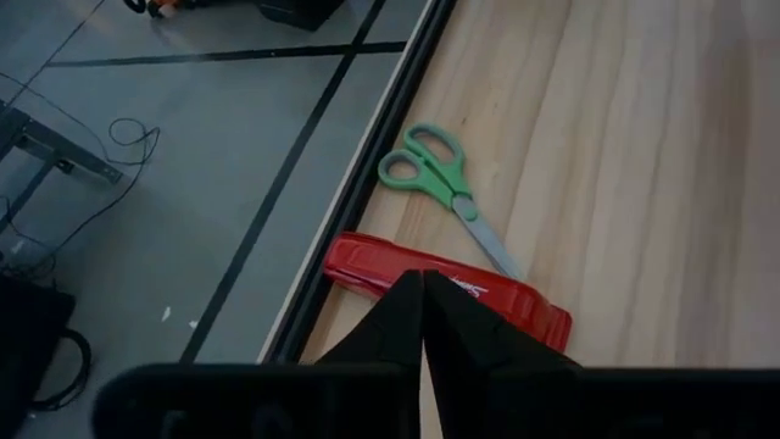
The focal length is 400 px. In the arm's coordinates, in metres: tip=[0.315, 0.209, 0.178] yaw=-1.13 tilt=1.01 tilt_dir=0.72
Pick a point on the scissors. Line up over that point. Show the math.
Scissors: pixel (440, 181)
Spot straight below the gripper: (524, 404)
Error right in the image ≈ -0.036 m
Error up in the image ≈ 0.179 m
Image right, in the arm's axes = (cos(yaw), sin(yaw)) = (cos(-1.13), sin(-1.13)) = (0.427, -0.904)
Image up, in the arm's axes = (-sin(yaw), cos(yaw)) = (0.904, 0.427)
Move = error right * image right + error up * image up = -0.036 * (0.427, -0.904) + 0.179 * (0.904, 0.427) = (0.146, 0.109) m
Target = tip + move = (0.315, 0.209) + (0.146, 0.109) = (0.461, 0.318) m
Distance to move = sqrt(0.146^2 + 0.109^2) = 0.182 m
Lined up before the move (within 0.02 m)? 0.182 >= 0.02, so no
